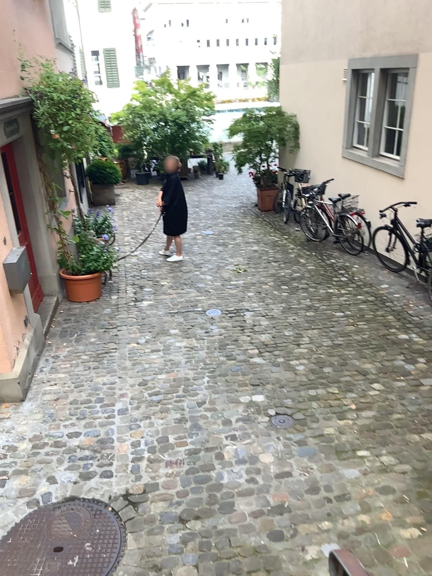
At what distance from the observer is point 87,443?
11.3 ft

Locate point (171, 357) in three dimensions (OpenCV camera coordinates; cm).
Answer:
(-42, 72, 455)

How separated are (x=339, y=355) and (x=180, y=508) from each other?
224cm

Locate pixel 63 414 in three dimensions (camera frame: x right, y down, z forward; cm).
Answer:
(-119, 103, 375)

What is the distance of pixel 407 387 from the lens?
3.95 metres

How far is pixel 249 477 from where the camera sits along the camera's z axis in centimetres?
308

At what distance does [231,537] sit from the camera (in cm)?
266

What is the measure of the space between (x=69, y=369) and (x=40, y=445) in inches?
40.7

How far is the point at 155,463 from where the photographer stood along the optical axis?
3232 millimetres

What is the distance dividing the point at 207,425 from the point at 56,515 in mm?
1186

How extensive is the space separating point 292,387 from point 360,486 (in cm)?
116

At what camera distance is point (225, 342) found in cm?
483

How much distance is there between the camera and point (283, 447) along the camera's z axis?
332cm

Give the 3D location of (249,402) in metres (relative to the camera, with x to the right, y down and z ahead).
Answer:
(0.28, 0.97, 3.83)

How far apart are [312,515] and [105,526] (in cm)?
120

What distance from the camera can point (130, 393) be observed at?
4.00 meters

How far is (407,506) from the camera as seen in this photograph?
9.22ft
